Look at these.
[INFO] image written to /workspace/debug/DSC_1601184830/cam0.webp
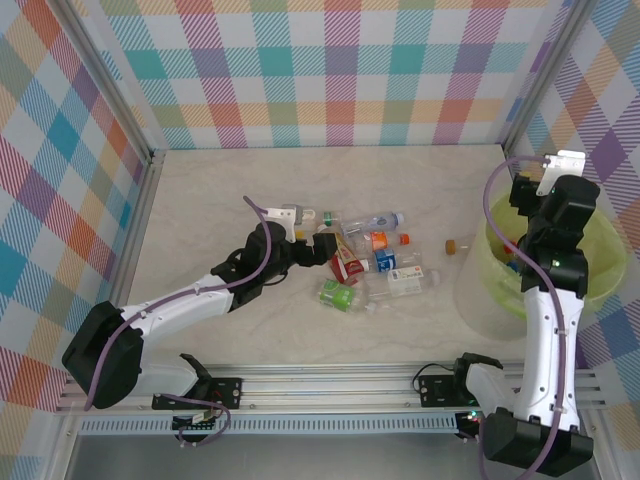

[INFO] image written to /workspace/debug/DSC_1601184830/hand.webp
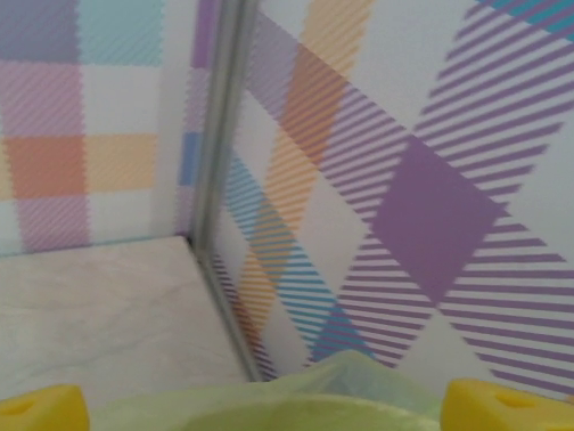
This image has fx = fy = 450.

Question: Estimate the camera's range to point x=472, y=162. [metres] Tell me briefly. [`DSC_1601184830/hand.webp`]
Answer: Close to 0.283 meters.

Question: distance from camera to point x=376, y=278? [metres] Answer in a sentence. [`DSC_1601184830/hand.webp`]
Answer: Point x=376, y=278 sits about 0.372 meters away.

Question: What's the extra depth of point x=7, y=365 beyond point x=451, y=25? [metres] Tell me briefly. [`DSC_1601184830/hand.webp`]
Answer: Just about 0.163 meters.

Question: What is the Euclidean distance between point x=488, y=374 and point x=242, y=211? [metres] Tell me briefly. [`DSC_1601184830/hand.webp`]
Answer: Somewhere around 0.381 meters.

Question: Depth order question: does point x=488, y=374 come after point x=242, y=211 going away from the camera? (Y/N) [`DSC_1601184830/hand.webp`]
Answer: N

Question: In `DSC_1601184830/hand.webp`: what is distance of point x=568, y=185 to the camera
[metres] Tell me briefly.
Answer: Approximately 0.235 meters.

